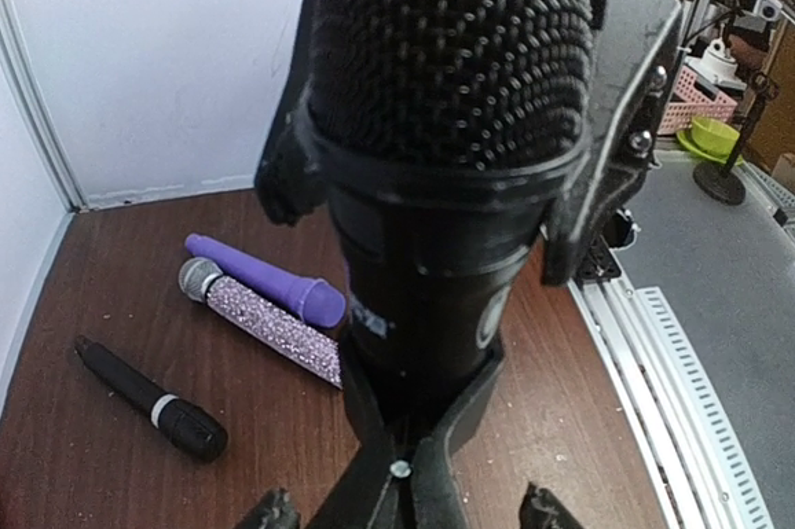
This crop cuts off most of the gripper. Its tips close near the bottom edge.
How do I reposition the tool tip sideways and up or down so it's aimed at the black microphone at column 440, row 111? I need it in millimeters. right: 5; up: 81
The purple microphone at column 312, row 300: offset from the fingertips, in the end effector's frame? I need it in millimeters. left: 100; down: 131; forward: 352
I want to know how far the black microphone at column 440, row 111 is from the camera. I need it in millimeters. 73
